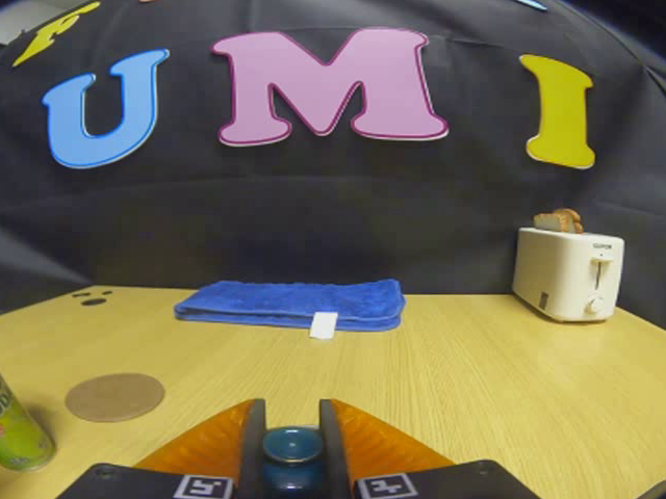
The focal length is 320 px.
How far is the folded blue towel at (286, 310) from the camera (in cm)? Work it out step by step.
Actual size ≈ 34.3 cm
Edge pixels: (175, 312), (403, 308)
Apparent size = √((403 − 175)² + (312 − 308)²) = 228 px
Distance from the camera = focal length × actual size ÷ apparent size = 320 × 34.3 ÷ 228 = 48.1 cm
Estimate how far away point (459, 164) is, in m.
0.411
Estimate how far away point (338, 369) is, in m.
0.311
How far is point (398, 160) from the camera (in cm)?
43.1
